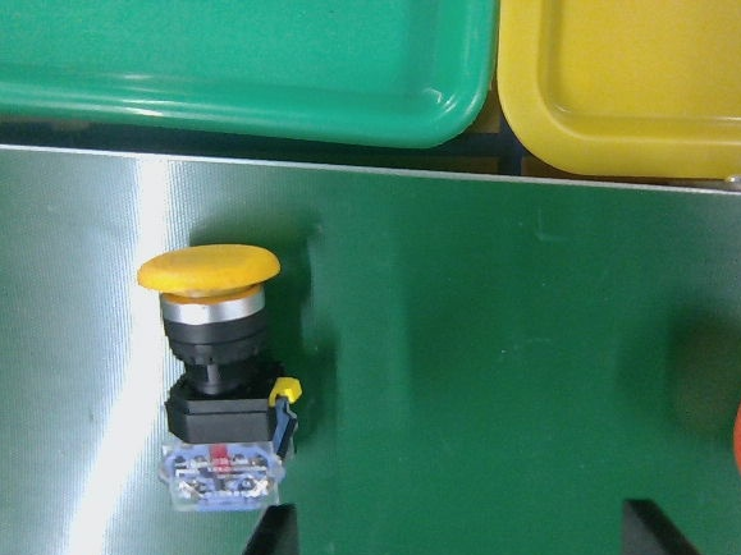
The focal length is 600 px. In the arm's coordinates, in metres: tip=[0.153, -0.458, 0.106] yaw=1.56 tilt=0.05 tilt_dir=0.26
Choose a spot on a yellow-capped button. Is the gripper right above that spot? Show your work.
Yellow-capped button: pixel (206, 269)
Where the gripper would land: (445, 457)
Gap right in the image: about -0.066 m
Gap up in the image: about 0.068 m
Image right, in the arm's axes = (cos(yaw), sin(yaw)) = (cos(1.56), sin(1.56)) = (0.011, 1.000)
Image up, in the arm's axes = (-sin(yaw), cos(yaw)) = (-1.000, 0.011)
Move = gap right * image right + gap up * image up = -0.066 * (0.011, 1.000) + 0.068 * (-1.000, 0.011) = (-0.069, -0.065) m
New position = tip + move = (0.153, -0.458) + (-0.069, -0.065) = (0.084, -0.523) m
Distance to move = sqrt((-0.069)^2 + (-0.065)^2) = 0.095 m
Lined up (within 0.02 m)? 0.095 >= 0.02, so no
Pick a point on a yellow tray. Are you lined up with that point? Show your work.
Yellow tray: pixel (641, 88)
Where the gripper would land: (445, 457)
Gap right in the image: about 0.085 m
Gap up in the image: about 0.130 m
Image right, in the arm's axes = (cos(yaw), sin(yaw)) = (cos(1.56), sin(1.56)) = (0.011, 1.000)
Image up, in the arm's axes = (-sin(yaw), cos(yaw)) = (-1.000, 0.011)
Move = gap right * image right + gap up * image up = 0.085 * (0.011, 1.000) + 0.130 * (-1.000, 0.011) = (-0.129, 0.086) m
New position = tip + move = (0.153, -0.458) + (-0.129, 0.086) = (0.024, -0.372) m
Distance to move = sqrt((-0.129)^2 + 0.086^2) = 0.155 m
Lined up (within 0.02 m)? 0.155 >= 0.02, so no
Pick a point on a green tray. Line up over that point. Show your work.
Green tray: pixel (393, 73)
Where the gripper would land: (445, 457)
Gap right in the image: about -0.015 m
Gap up in the image: about 0.137 m
Image right, in the arm's axes = (cos(yaw), sin(yaw)) = (cos(1.56), sin(1.56)) = (0.011, 1.000)
Image up, in the arm's axes = (-sin(yaw), cos(yaw)) = (-1.000, 0.011)
Move = gap right * image right + gap up * image up = -0.015 * (0.011, 1.000) + 0.137 * (-1.000, 0.011) = (-0.137, -0.013) m
New position = tip + move = (0.153, -0.458) + (-0.137, -0.013) = (0.016, -0.471) m
Distance to move = sqrt((-0.137)^2 + (-0.013)^2) = 0.138 m
Lined up before moving (within 0.02 m)? 0.138 >= 0.02, so no
